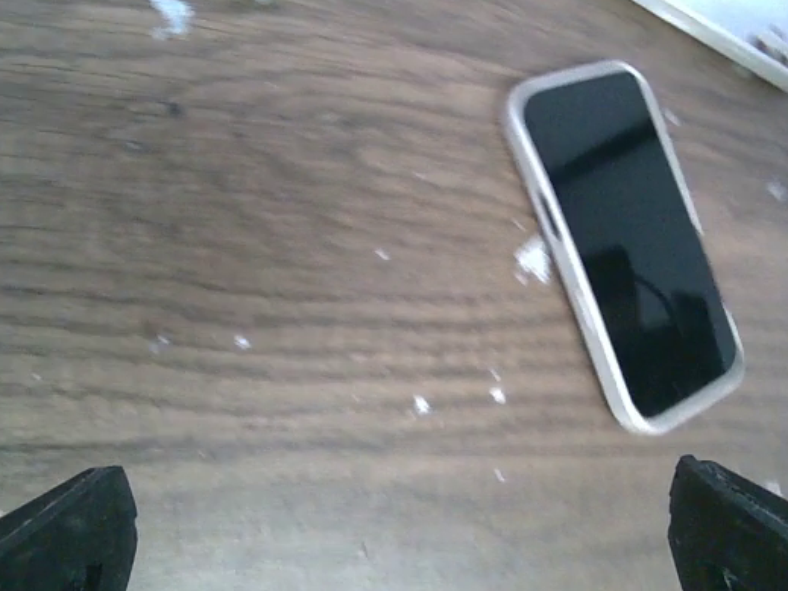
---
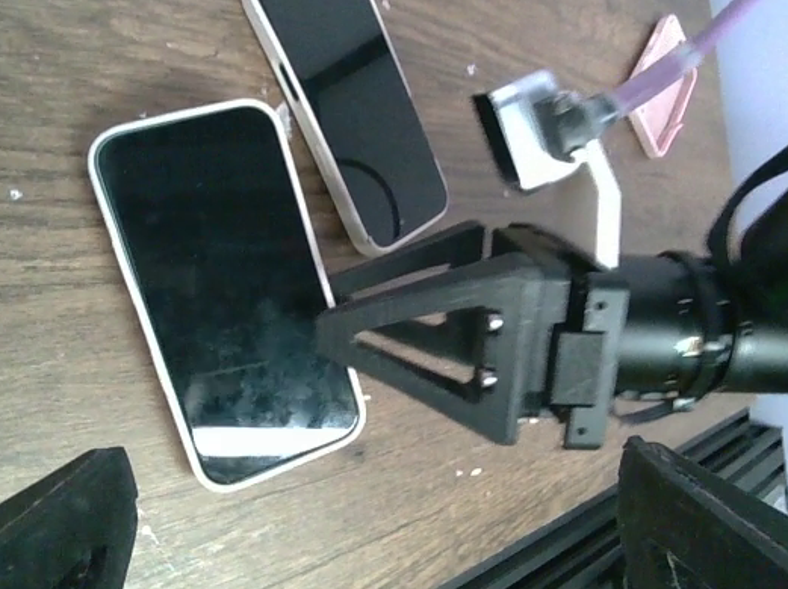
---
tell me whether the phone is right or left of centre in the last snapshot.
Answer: left
